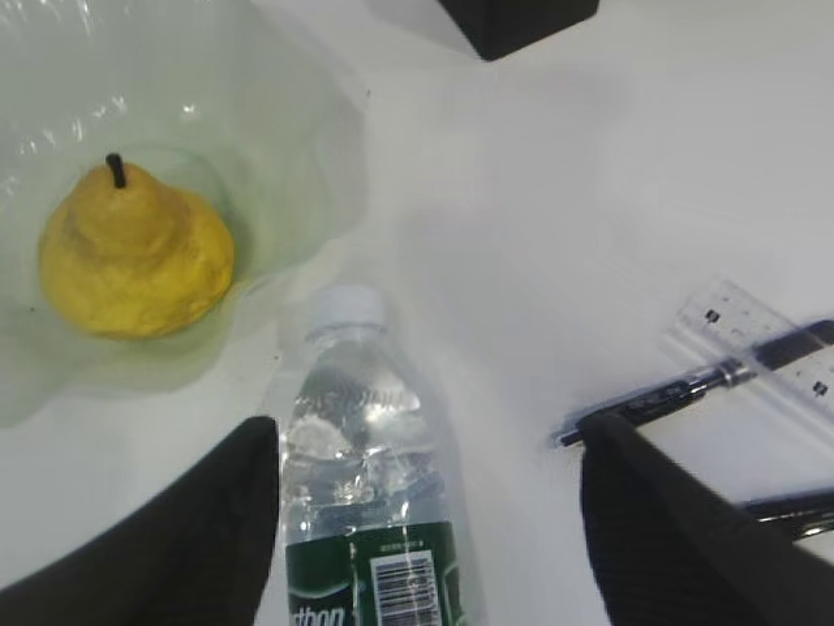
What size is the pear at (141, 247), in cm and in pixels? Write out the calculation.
Physical size: about 6.5 cm
Opposite edges: (99, 335), (171, 187)
Size in the image = sqrt((171 - 99)^2 + (335 - 187)^2) = 165 px
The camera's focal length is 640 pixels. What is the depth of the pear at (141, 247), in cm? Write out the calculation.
Distance = focal length * physical size / size in the image = 640 * 6.5 / 165 = 25.2 cm
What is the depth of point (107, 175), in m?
0.224
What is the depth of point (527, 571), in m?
0.252
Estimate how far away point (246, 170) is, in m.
0.320
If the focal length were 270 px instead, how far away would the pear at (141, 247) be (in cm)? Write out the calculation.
Distance = focal length * physical size / size in the image = 270 * 6.5 / 165 = 10.6 cm
